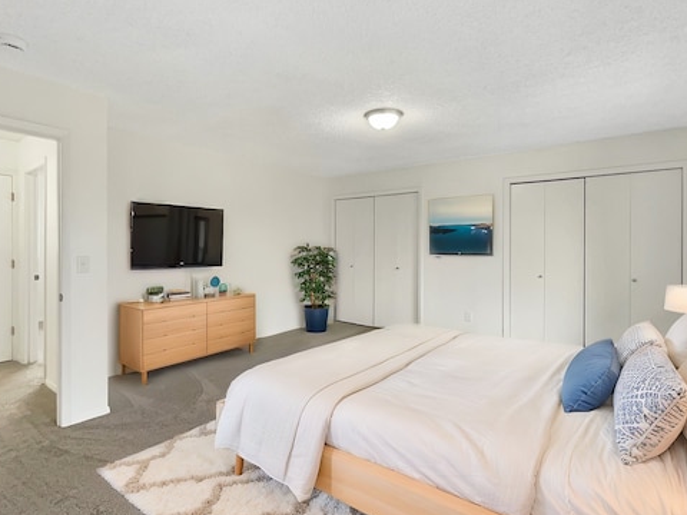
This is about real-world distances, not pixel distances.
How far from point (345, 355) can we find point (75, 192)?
220cm

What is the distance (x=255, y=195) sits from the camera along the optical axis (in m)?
5.19

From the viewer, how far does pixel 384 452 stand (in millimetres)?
1684

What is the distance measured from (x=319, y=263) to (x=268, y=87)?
135 inches

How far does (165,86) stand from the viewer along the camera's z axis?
266 cm

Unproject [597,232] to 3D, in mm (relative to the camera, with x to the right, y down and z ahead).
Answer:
(2687, -277, 4303)

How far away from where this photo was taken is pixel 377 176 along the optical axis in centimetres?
587

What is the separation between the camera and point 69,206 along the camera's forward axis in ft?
8.56

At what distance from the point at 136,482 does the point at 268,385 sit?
88 cm

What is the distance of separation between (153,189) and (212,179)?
2.52 ft

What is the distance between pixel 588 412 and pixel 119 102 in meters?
3.59

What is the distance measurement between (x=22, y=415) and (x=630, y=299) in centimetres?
553

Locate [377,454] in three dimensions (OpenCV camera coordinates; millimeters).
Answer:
(137, 839, 1703)

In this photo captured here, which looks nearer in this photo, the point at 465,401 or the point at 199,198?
the point at 465,401

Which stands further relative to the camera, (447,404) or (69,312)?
(69,312)

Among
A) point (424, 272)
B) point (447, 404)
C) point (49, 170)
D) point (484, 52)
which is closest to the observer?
point (447, 404)

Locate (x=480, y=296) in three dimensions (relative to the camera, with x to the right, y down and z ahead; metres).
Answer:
(1.70, 0.49, 5.03)

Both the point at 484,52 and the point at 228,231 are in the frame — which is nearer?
the point at 484,52

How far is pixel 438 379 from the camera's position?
2.18m

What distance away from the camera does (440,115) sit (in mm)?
3345

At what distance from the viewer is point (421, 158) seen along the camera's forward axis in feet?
16.4

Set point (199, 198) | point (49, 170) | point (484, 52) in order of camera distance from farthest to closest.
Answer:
point (199, 198) → point (49, 170) → point (484, 52)

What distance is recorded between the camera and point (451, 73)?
255 centimetres
